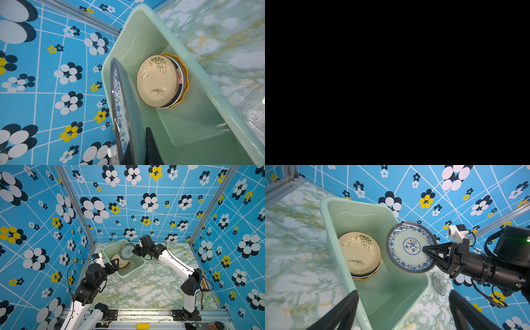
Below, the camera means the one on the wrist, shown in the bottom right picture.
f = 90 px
Question: Can you tell me the distance from the gripper's fingers to the blue-green patterned plate at x=408, y=247, in centimetres? Just the number.
Answer: 18.2

Question: Can you tell me the distance from the gripper's fingers to the cream plate at x=359, y=252, in centimetres? Just the number.
Answer: 34.7

